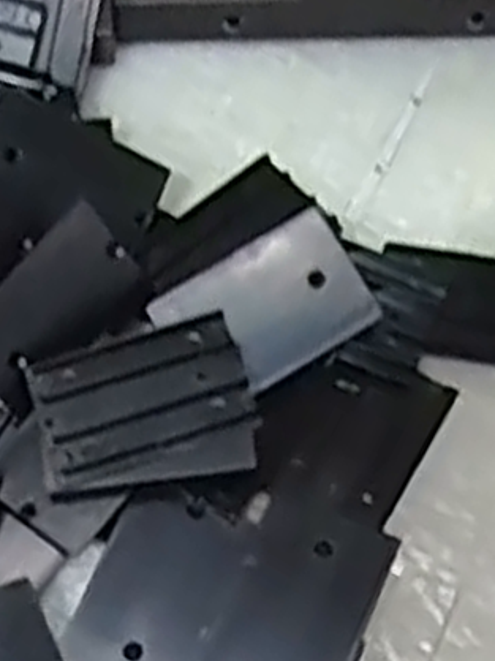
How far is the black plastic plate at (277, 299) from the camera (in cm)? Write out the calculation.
Edges: (155, 327), (328, 223)
True span: about 5.6 cm
Span in pixels = sqrt((328 - 155)^2 + (327 - 223)^2) = 202 px
Focal length: about 1210 px
Depth = focal length * true span / span in pixels = 1210 * 5.6 / 202 = 33.5 cm
